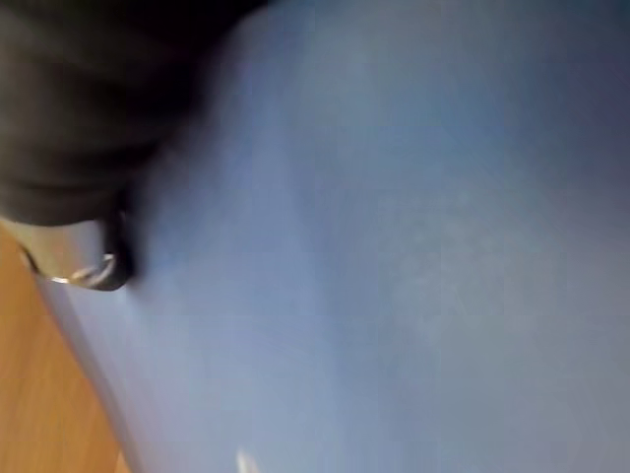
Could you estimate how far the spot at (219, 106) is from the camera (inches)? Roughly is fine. 3 in
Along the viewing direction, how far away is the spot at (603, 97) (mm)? 47 mm
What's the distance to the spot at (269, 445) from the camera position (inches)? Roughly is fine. 4 in
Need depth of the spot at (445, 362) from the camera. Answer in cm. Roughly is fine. 7 cm
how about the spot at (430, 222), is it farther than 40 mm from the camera yes
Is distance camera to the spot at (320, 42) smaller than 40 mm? no
